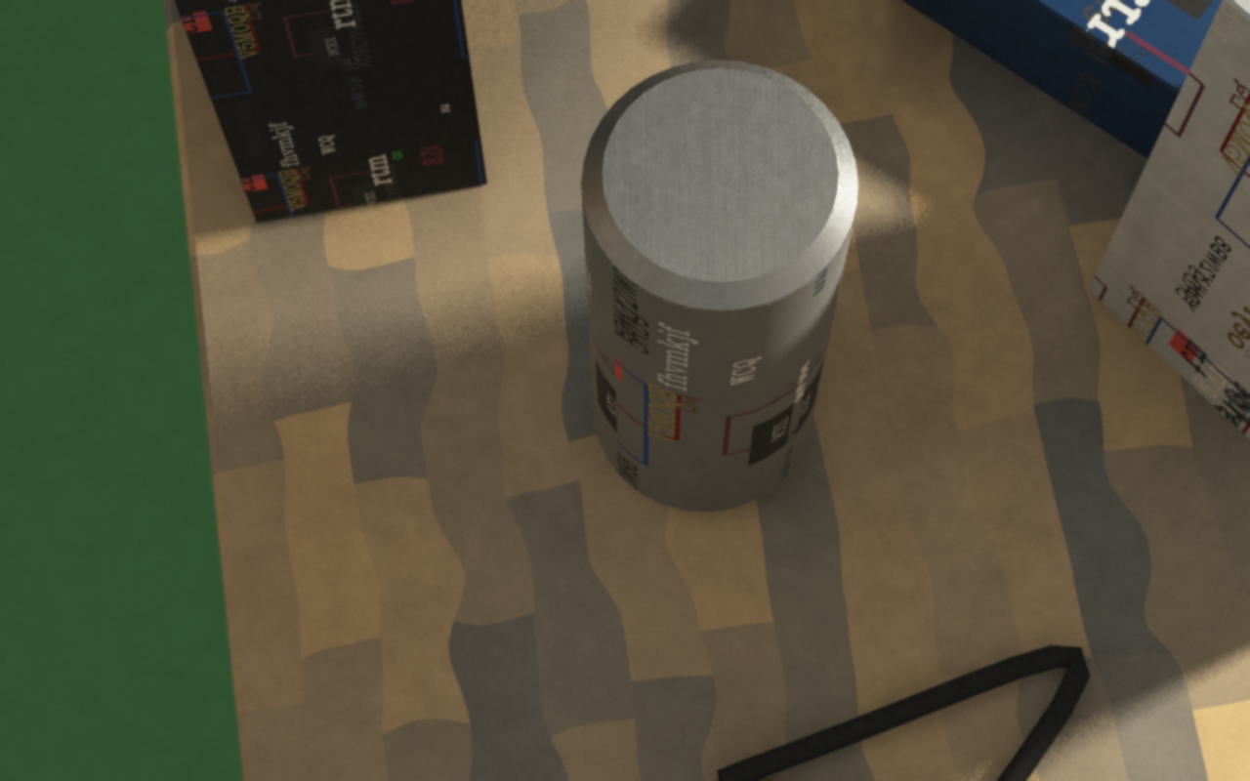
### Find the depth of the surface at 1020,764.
about 529 millimeters

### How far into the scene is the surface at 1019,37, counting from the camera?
about 581 millimeters

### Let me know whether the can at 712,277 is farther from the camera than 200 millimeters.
yes

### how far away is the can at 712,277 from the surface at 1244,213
about 130 millimeters

